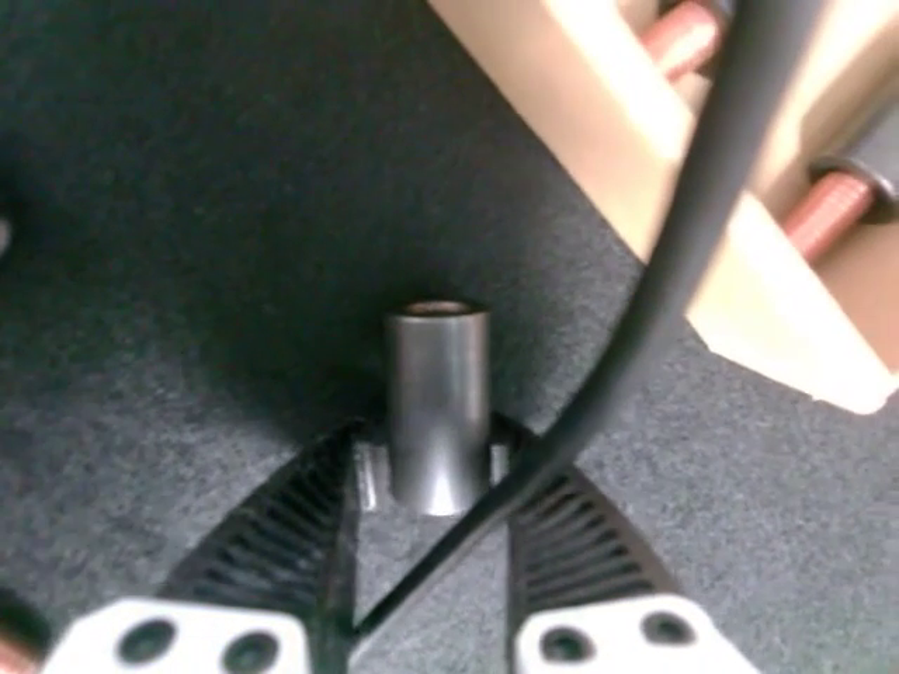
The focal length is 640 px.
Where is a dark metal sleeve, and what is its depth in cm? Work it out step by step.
Position in the image: (438, 340)
Edges: (389, 409), (489, 407)
Size in the image = sqrt((489 - 389)^2 + (409 - 407)^2) = 100 px
Actual size: about 1.8 cm
Distance from the camera = focal length * actual size / size in the image = 640 * 1.8 / 100 = 11.5 cm
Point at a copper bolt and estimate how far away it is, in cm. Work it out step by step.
Position in the image: (840, 197)
Edges: (809, 193), (846, 230)
Size in the image = sqrt((846 - 809)^2 + (230 - 193)^2) = 52 px
Actual size: about 1.1 cm
Distance from the camera = focal length * actual size / size in the image = 640 * 1.1 / 52 = 13.5 cm
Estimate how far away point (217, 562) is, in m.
0.086
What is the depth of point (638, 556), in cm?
8.8
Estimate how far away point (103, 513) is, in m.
0.131
